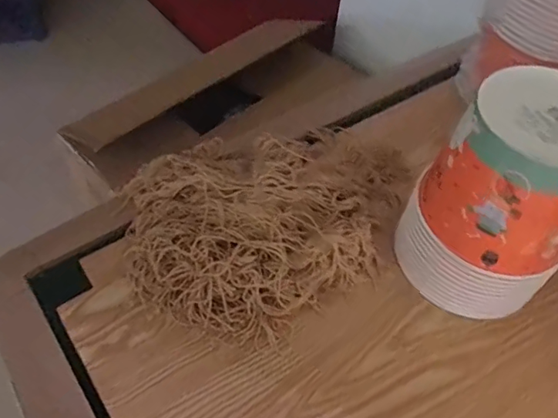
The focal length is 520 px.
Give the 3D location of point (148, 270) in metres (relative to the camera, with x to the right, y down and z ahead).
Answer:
(-0.139, 0.065, 0.549)

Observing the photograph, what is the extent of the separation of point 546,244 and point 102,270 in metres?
0.451

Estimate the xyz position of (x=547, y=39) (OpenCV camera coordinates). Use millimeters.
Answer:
(329, -207, 626)

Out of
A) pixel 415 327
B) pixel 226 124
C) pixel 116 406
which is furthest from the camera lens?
pixel 226 124

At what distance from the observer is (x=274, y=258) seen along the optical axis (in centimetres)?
54.0

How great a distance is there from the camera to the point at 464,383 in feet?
1.664

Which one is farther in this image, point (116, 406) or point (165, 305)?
point (165, 305)

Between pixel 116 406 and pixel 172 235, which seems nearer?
pixel 116 406

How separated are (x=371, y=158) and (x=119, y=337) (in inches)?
14.30

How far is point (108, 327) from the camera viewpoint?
536 mm

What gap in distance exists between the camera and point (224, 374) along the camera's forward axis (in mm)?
506

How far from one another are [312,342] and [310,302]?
0.041 metres

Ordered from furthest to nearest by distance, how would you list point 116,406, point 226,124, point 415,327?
point 226,124, point 415,327, point 116,406

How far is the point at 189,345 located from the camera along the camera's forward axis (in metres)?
0.523

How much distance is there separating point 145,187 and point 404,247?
1.005 ft

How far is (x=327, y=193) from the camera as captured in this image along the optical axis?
1.949ft

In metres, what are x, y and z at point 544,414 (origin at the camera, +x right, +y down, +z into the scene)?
(0.253, 0.196, 0.489)

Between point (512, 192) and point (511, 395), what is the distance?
0.213 m

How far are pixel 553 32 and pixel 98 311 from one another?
616 mm

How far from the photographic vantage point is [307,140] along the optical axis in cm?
68.6

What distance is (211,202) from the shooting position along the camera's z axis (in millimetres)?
573

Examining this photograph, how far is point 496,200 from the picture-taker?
17.02 inches

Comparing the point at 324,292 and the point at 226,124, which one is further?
the point at 226,124
